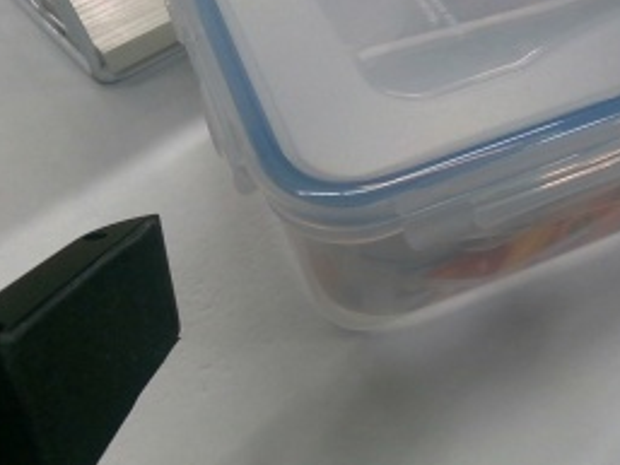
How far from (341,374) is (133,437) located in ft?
0.180

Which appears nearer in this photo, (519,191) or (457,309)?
(519,191)

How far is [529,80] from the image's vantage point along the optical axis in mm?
101

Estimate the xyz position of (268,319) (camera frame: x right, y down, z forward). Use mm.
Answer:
(-11, 25, 153)

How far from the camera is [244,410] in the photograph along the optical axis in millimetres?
139

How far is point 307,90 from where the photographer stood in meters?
0.107

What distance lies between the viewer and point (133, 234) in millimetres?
88

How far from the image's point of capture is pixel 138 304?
8.7cm

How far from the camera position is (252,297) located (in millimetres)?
158

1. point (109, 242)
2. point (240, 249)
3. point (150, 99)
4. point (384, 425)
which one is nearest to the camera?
point (109, 242)

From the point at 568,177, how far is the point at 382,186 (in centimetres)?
3.8

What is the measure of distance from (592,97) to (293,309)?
3.81 inches

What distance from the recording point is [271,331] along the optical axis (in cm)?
15.1

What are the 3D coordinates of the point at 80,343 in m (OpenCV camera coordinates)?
(-0.030, 0.015, 0.074)

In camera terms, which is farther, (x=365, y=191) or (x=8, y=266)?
(x=8, y=266)

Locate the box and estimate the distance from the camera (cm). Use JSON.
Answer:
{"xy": [527, 85], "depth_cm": 10.0}

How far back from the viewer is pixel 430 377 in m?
0.137

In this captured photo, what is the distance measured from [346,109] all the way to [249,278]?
0.246ft
